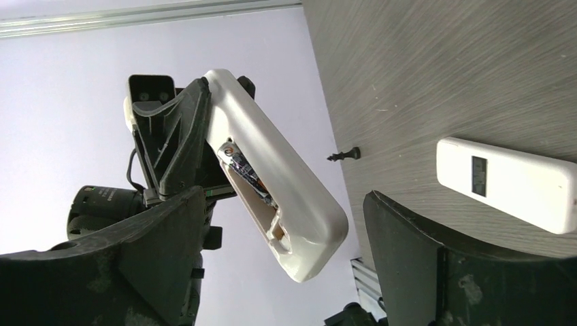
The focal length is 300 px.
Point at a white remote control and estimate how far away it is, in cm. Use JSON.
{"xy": [520, 181], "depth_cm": 23.2}
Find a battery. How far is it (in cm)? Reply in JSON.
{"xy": [229, 154], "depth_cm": 16.1}
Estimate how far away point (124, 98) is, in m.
0.731
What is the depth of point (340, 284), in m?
0.755
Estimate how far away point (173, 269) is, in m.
0.110
